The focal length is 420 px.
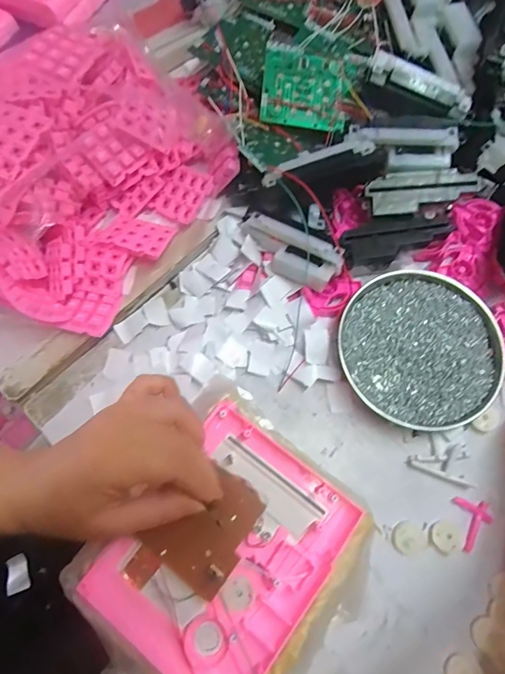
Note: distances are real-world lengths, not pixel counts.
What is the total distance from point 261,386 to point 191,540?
134 millimetres

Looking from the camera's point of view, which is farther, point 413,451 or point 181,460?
point 413,451

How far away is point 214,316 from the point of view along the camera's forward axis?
1.276 ft

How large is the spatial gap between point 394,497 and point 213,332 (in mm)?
205

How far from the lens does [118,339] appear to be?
0.388 m

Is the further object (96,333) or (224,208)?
(224,208)

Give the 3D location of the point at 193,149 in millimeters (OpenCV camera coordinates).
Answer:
(-57, -182, 411)

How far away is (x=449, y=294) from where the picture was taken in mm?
376

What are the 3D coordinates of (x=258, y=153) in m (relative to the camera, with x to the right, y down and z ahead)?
(0.005, -0.161, 0.370)

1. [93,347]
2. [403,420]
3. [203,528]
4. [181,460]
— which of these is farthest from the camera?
[93,347]

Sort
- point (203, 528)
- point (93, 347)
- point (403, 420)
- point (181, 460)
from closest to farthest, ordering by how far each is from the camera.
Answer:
point (181, 460), point (203, 528), point (403, 420), point (93, 347)

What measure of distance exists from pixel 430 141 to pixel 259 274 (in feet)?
0.605

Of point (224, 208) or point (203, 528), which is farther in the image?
point (224, 208)

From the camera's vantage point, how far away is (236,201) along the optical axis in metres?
0.407

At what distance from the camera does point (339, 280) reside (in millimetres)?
382

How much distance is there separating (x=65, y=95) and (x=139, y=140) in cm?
7.4

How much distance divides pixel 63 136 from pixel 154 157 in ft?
0.256

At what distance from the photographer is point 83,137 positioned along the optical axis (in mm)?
360

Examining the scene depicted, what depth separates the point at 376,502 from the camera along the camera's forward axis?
341mm

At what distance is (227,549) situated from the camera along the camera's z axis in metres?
0.298

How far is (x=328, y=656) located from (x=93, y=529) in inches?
7.85

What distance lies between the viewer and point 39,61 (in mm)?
354

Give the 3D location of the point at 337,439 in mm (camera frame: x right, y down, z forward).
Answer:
(73, 87, 358)
